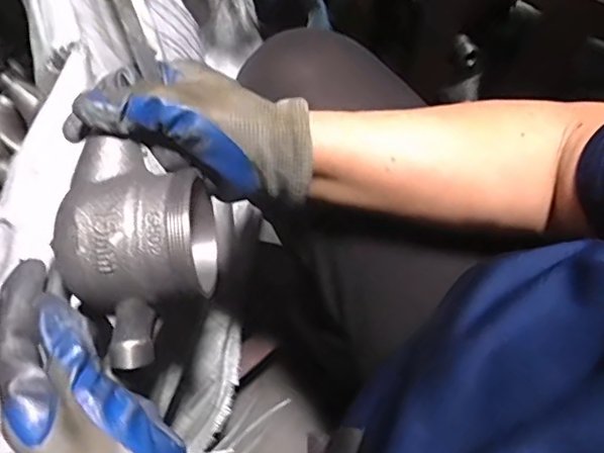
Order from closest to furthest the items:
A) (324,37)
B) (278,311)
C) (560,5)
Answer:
1. (324,37)
2. (560,5)
3. (278,311)

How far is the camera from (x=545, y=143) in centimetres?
34.7

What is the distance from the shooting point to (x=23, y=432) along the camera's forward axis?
0.27 m

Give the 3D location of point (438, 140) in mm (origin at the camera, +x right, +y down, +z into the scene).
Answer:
(83, -52, 340)

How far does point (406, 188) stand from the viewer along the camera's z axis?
34.8 cm

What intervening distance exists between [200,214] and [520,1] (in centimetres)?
34.3

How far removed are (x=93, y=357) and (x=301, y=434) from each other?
0.58 m

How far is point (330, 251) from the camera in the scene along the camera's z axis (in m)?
0.42

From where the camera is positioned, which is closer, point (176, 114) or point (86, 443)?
point (86, 443)

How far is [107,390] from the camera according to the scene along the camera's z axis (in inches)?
10.81

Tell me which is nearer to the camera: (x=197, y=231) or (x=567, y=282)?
(x=567, y=282)

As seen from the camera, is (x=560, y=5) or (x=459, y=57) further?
(x=459, y=57)

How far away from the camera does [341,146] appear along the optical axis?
0.34m

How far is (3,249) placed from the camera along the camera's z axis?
1.327 feet

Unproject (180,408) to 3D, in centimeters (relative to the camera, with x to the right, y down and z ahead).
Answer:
(-13.3, 19.8, 61.2)

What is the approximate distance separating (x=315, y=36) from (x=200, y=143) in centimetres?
13.8

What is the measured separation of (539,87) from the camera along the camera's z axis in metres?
0.64

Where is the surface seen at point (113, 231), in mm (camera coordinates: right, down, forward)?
(-100, 2, 297)

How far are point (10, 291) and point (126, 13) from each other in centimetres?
17.3

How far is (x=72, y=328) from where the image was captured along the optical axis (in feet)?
0.92

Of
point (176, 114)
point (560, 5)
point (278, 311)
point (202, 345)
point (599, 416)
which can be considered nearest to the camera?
point (599, 416)

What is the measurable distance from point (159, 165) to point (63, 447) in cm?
16.2

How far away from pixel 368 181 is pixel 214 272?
0.11 m
